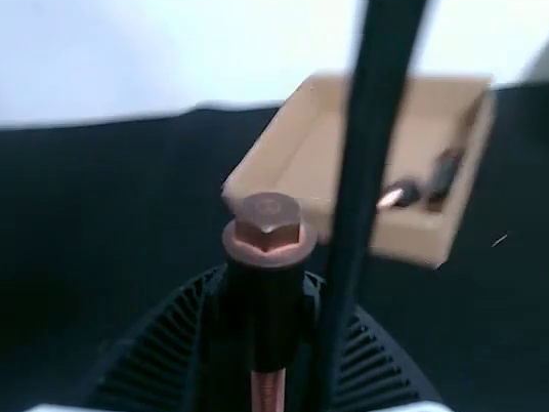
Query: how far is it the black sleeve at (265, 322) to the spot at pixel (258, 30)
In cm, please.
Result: 37.9
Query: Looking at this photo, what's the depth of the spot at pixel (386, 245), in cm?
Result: 29.9
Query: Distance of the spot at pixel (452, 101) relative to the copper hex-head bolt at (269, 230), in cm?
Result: 32.7
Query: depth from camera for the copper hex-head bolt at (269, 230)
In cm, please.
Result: 10.2
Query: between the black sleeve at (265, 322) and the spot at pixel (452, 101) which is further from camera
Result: spot at pixel (452, 101)
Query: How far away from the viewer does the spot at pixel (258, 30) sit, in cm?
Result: 43.8
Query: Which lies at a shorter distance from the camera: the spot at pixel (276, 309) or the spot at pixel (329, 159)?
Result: spot at pixel (276, 309)
